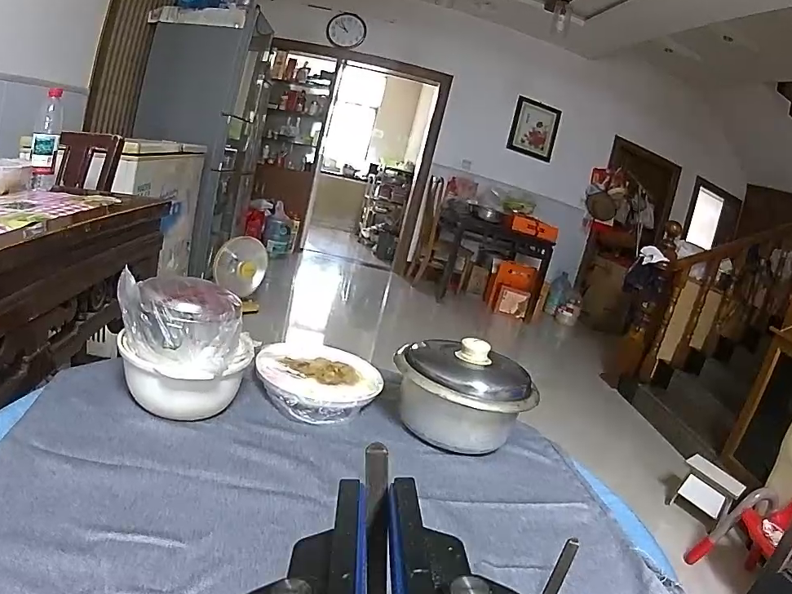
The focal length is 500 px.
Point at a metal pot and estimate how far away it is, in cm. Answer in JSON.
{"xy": [466, 395], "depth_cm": 65.2}
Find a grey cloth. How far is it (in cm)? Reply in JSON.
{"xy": [104, 512], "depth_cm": 42.3}
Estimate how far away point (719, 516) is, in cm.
163.3
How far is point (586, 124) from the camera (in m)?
4.351
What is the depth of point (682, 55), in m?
3.349
